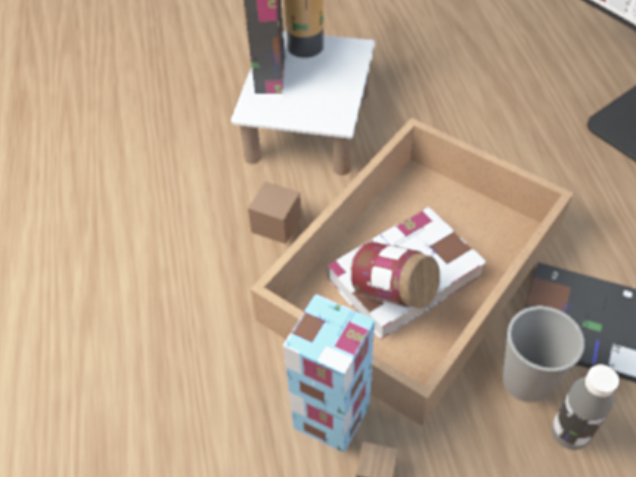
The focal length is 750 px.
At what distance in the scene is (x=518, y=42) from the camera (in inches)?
53.26

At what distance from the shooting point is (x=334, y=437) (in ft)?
2.83

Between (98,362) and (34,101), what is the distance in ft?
1.79

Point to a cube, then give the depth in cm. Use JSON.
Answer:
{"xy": [275, 211], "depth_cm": 104.8}

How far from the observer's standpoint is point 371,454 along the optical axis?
0.84 metres

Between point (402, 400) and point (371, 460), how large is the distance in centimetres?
8.7

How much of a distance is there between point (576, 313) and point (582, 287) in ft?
0.15

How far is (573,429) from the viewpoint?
843 mm

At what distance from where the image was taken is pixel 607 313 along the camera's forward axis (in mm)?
981

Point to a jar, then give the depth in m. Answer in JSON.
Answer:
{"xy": [394, 275], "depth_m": 0.895}

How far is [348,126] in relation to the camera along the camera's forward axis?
109.2 cm

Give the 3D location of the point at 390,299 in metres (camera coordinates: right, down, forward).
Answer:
(0.088, 0.074, 0.913)

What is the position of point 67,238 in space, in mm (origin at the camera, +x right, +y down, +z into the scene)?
(-368, 0, 1099)

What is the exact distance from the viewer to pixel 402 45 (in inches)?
53.39

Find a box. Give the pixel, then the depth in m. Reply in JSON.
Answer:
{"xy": [264, 24], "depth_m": 1.040}

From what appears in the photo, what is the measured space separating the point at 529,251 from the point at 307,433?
0.37m

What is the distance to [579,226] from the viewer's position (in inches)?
42.90
